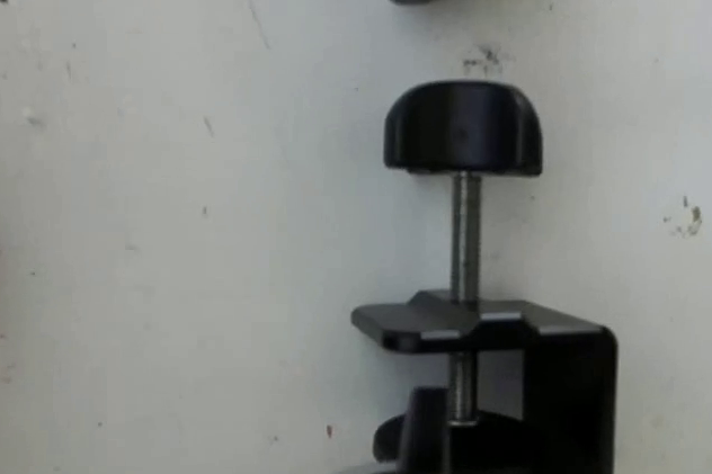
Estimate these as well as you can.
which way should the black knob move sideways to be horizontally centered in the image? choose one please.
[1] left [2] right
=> 1
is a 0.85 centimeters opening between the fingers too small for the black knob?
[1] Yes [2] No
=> 1
